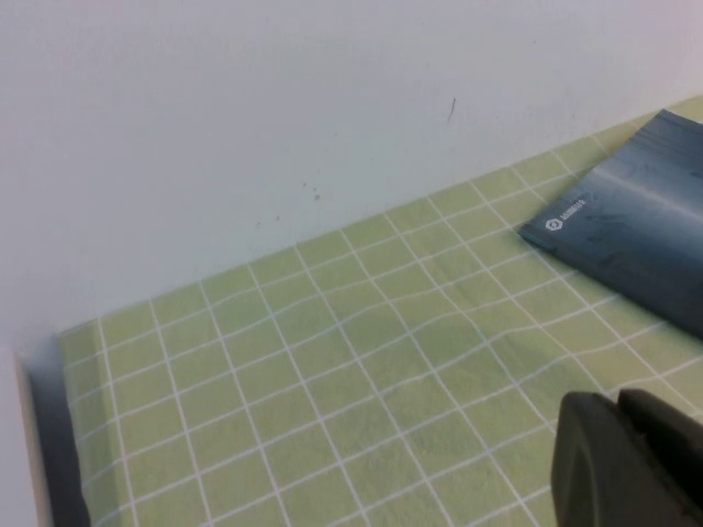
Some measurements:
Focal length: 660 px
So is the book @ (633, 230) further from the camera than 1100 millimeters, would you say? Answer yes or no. No
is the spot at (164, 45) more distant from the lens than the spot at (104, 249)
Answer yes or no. No
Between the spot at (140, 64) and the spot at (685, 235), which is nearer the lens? spot at (140, 64)
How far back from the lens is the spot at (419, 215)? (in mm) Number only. 719
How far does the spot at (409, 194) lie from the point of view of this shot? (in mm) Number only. 720
